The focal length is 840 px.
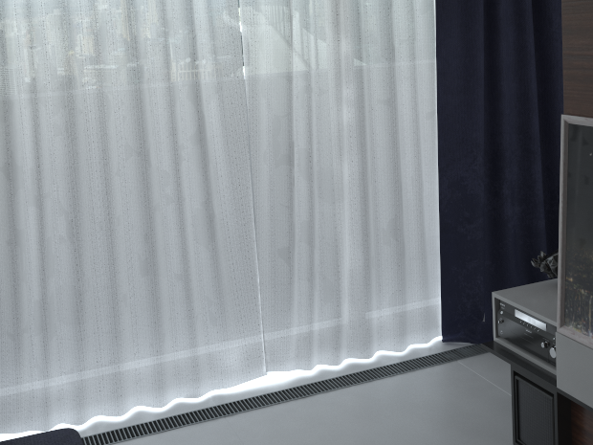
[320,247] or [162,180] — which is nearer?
[162,180]

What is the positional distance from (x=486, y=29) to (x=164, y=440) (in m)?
2.27

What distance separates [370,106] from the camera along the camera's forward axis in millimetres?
3727

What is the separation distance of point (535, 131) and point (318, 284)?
49.4 inches

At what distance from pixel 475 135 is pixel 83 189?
5.79 ft

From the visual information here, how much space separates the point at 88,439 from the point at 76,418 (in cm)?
12

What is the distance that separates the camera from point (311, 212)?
366 cm

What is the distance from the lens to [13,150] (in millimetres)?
3131

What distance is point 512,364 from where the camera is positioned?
9.94ft

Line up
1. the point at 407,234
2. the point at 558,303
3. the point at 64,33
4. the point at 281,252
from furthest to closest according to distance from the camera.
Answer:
1. the point at 407,234
2. the point at 281,252
3. the point at 64,33
4. the point at 558,303

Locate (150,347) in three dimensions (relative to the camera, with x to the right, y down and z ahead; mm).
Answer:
(-590, 501, 3516)

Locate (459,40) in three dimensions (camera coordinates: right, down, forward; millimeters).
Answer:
(745, -826, 3778)

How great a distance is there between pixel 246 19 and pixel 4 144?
1.06 metres

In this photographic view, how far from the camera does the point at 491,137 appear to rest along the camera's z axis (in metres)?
3.97

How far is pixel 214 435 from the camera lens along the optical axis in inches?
131

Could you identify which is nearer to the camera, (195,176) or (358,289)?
(195,176)

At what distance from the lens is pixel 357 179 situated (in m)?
3.73

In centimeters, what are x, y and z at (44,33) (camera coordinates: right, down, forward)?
(-96, -71, 316)

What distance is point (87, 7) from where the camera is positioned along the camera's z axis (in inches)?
124

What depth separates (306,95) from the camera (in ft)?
11.7

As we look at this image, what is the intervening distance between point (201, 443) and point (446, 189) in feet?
5.10

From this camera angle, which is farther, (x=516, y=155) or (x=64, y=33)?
(x=516, y=155)

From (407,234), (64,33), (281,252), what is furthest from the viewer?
(407,234)
